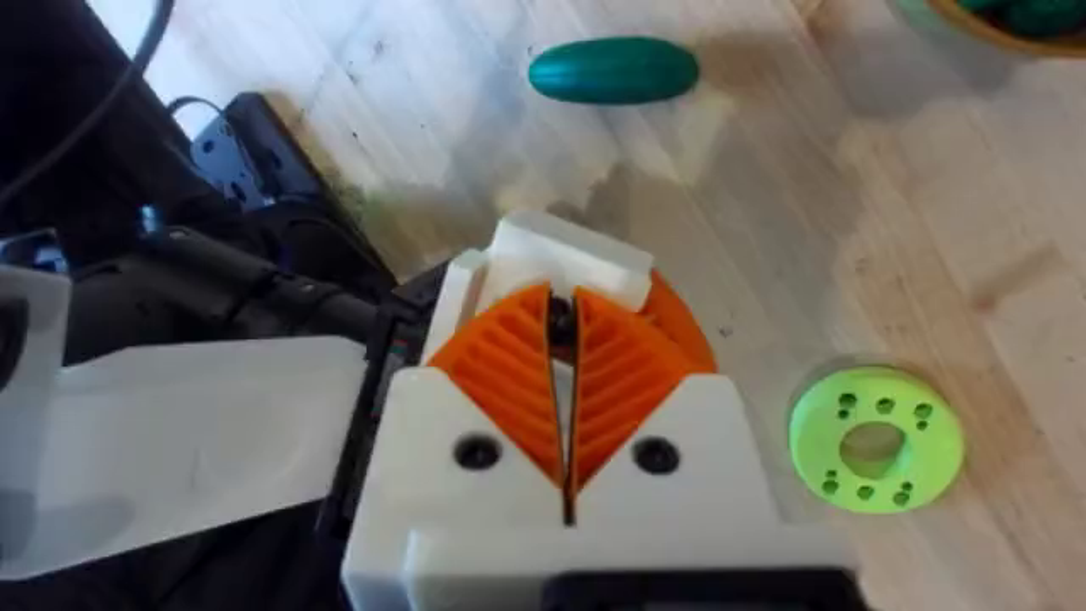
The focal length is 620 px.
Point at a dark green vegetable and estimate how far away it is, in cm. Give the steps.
Pixel: (613, 72)
Edges: (528, 70), (699, 70)
Size in pixels = 699 − 528 = 171 px
Physical size ≈ 9.0 cm
Distance from the camera = focal length × physical size ÷ size in pixels = 620 × 9.0 ÷ 171 = 32.6 cm
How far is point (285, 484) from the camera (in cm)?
20.0
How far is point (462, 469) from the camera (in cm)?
11.6
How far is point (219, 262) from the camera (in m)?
0.23
